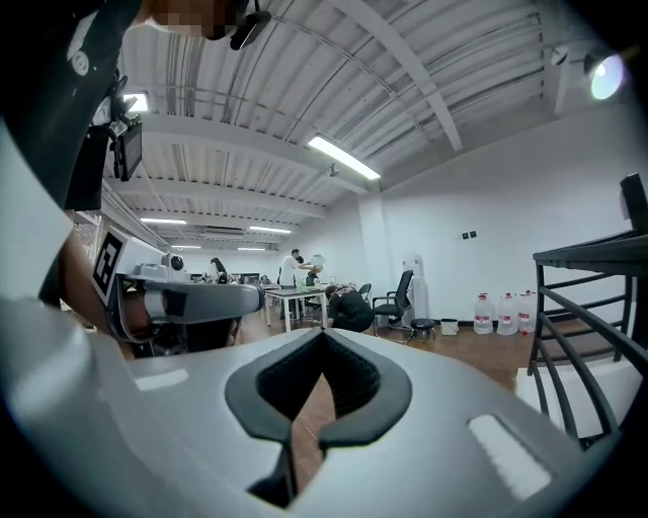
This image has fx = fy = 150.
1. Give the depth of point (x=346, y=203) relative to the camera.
around 353 cm
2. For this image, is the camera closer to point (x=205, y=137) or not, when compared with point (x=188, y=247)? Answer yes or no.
yes
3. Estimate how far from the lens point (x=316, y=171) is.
around 215 cm
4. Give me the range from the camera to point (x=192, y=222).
around 338 cm
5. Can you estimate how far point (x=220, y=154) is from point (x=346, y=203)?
around 276 cm
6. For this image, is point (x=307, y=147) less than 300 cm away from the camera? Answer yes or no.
yes
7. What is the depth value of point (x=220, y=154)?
around 182 cm
